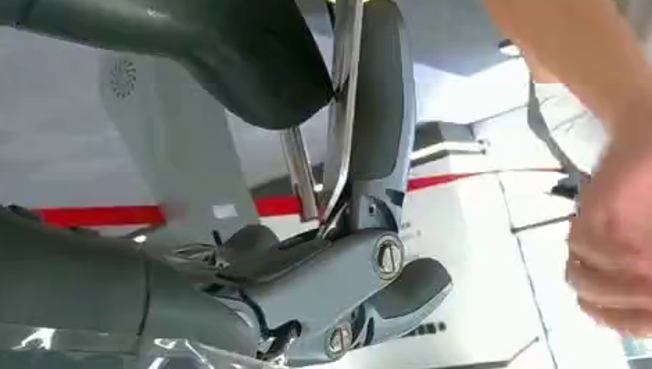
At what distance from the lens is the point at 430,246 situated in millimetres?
4881

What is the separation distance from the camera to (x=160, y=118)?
1.29 metres

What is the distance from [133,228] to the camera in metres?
1.25

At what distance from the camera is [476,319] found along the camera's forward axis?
464.2 cm

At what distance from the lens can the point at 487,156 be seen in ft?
17.14

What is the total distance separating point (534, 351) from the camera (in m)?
4.75

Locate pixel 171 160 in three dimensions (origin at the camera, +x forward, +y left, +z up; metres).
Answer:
(1.270, 0.328, 0.053)

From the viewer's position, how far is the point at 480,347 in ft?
15.22

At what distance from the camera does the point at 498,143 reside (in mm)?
5164

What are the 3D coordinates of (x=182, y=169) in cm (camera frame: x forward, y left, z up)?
(126.9, 30.3, 3.2)

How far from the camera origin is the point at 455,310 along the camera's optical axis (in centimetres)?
472.5

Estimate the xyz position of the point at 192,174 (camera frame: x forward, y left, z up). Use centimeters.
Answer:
(128.5, 28.6, 2.4)
